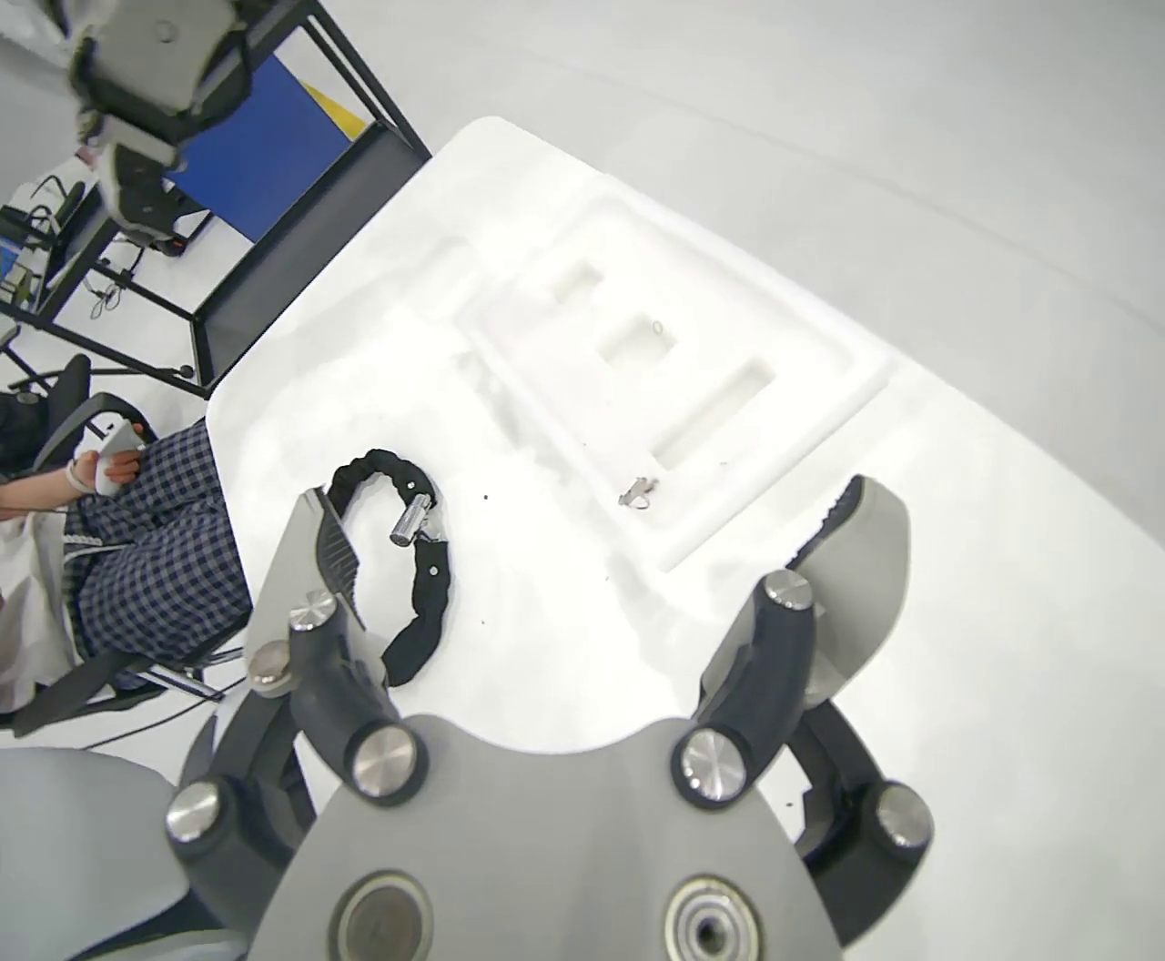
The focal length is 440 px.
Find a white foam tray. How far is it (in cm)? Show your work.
Location: (661, 355)
Edges: (553, 444), (763, 264)
Apparent span = √((763 − 553)² + (444 − 264)²) = 277 px
True span ≈ 20.5 cm
Depth = focal length × true span ÷ apparent span = 440 × 20.5 ÷ 277 = 32.6 cm
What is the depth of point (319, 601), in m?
0.086
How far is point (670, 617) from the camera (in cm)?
30.1
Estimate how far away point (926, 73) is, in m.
1.002
